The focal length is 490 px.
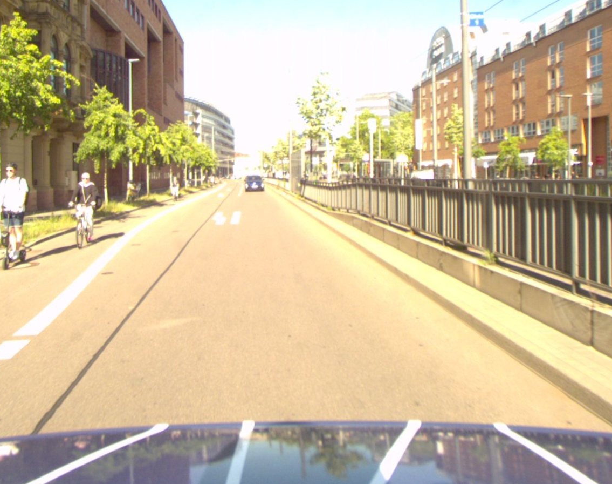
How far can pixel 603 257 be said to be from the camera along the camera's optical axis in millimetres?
4179

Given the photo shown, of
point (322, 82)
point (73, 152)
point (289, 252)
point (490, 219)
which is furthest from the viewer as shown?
point (73, 152)

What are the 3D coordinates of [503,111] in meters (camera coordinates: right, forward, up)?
(26.60, 69.53, 18.18)

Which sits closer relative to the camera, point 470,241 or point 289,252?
point 470,241

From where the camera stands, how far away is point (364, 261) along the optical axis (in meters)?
9.40

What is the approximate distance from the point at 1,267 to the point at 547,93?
63259 mm

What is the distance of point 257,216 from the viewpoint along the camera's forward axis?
19.3 metres

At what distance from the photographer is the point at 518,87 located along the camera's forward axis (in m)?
65.8

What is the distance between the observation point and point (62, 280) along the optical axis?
8.23 metres

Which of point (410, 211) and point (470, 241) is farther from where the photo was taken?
point (410, 211)

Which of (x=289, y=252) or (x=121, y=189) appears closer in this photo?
(x=289, y=252)

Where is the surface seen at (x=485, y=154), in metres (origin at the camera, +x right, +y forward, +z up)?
(22.48, 65.46, 11.51)

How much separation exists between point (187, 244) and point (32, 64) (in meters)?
6.72

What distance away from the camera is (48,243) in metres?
13.2

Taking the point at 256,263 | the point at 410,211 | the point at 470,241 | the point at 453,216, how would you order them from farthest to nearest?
the point at 256,263, the point at 410,211, the point at 453,216, the point at 470,241

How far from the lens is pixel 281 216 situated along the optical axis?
1920cm

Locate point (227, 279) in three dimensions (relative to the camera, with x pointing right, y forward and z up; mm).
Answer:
(-1336, 8089, -589)

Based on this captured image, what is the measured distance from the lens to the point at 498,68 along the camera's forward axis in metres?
69.9

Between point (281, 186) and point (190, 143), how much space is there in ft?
42.2

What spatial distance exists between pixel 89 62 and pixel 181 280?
25.4 metres

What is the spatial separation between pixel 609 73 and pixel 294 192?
36.3 meters

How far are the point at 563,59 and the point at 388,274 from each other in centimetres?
5911

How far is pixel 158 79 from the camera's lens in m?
51.6
